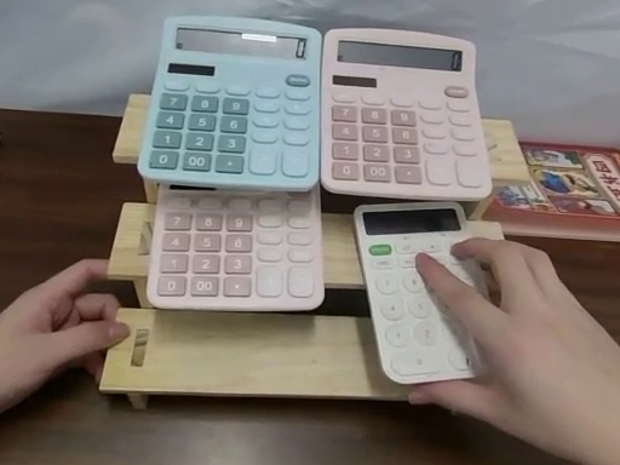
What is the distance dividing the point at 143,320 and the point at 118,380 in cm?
4.8

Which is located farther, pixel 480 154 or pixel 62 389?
pixel 62 389

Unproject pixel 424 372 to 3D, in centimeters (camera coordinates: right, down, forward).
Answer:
(7.4, 10.0, 37.9)

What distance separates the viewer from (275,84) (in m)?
0.397

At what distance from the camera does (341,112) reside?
1.291 ft

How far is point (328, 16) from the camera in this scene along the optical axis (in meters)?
0.464

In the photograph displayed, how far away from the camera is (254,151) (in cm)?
37.2

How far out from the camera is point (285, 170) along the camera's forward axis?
37.1 cm

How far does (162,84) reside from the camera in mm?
388

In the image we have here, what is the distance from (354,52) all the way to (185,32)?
0.128 meters

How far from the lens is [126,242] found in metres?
0.405

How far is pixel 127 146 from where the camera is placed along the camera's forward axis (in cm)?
37.4

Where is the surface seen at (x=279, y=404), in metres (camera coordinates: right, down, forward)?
(-0.024, 0.148, 0.460)

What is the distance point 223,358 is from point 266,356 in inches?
1.25

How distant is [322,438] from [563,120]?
446mm

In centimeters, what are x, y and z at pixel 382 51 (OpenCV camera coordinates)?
(5.6, -15.3, 41.5)

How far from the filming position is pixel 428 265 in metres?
0.402

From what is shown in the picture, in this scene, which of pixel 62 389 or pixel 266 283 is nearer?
pixel 266 283

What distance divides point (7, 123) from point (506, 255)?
626mm

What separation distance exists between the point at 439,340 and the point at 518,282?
0.070 metres
